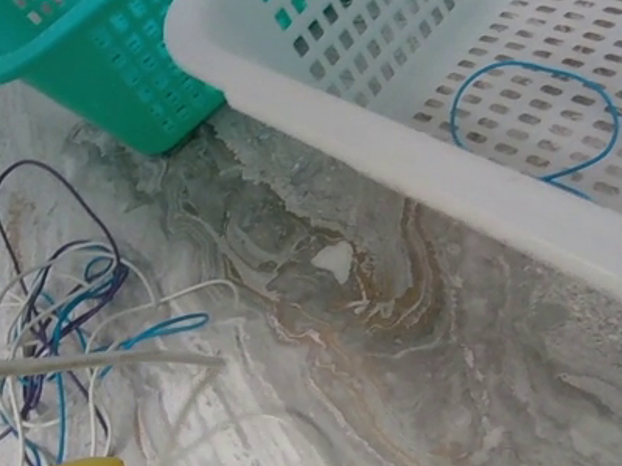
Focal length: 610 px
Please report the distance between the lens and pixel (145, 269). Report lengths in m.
Approx. 0.316m
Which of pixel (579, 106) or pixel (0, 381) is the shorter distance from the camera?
Pixel (579, 106)
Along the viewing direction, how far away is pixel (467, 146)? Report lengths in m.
Approx. 0.271m
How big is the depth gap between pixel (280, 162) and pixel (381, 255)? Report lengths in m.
Approx. 0.055m
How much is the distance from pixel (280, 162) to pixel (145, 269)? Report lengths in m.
Approx. 0.088m
